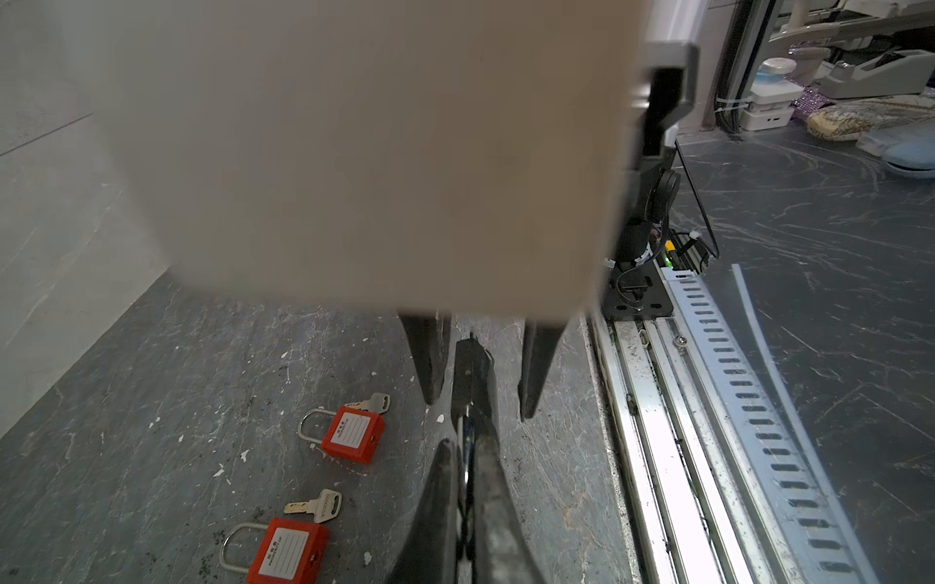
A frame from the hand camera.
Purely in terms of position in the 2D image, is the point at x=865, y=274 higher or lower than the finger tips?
higher
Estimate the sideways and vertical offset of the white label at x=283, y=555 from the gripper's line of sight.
13.8 cm to the left, then 20.3 cm down
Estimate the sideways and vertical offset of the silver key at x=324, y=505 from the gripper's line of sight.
12.2 cm to the left, then 20.8 cm down
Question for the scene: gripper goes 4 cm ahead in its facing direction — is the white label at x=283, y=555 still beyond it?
yep
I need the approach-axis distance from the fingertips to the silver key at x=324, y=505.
11.2 cm
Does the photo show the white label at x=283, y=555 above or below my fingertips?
below
